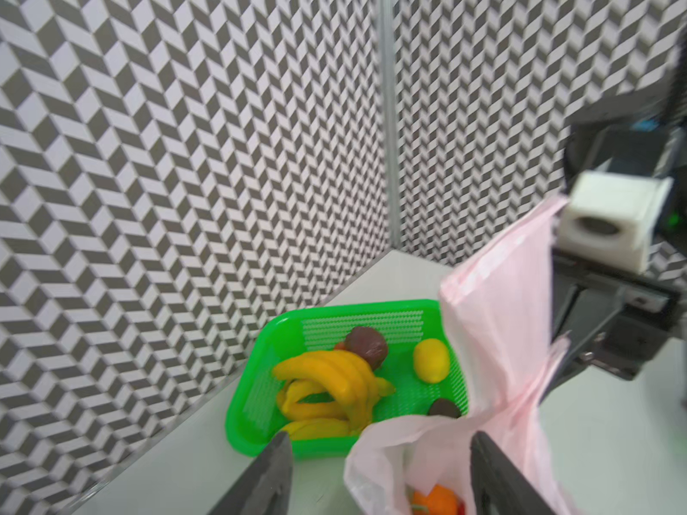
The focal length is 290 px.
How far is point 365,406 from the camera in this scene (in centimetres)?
43.5

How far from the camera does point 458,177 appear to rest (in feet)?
2.402

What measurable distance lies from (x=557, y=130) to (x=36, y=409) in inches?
37.80

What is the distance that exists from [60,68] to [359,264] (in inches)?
25.75

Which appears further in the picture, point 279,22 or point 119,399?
point 279,22

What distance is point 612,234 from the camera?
0.410 ft

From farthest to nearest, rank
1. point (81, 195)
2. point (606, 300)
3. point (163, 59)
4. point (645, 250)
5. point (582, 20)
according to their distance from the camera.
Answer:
point (582, 20) > point (163, 59) > point (81, 195) > point (606, 300) > point (645, 250)

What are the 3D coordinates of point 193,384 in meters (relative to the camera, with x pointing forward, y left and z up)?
(0.575, 0.287, -0.235)

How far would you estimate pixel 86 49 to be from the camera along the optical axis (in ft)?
1.282

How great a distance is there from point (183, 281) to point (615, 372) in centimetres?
57.7

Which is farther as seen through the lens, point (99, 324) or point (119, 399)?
point (119, 399)

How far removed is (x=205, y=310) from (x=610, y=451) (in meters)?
0.697

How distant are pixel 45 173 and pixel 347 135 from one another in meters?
0.525

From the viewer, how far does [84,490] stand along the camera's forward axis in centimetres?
47.6

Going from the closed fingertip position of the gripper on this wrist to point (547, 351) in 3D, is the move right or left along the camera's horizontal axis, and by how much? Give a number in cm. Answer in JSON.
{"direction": "right", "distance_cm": 8.9}

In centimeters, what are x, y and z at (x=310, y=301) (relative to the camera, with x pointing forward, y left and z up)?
(75.8, 7.9, -11.4)

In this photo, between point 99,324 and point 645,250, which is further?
point 99,324

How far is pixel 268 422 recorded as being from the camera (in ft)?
1.538

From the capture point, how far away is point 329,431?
0.420 m

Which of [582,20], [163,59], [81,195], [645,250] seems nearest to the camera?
[645,250]

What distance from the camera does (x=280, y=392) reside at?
1.597 ft

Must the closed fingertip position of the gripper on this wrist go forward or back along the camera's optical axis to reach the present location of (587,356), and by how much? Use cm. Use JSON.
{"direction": "forward", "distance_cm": 8.0}

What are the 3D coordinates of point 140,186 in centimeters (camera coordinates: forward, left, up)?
(45.3, 28.5, 9.1)

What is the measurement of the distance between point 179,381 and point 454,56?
0.832m

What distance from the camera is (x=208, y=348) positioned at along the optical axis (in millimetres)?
581

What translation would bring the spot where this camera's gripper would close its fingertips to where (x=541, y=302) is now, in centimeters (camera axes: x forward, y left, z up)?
(2.0, -7.2, 4.1)

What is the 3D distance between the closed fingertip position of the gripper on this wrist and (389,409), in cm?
43.2
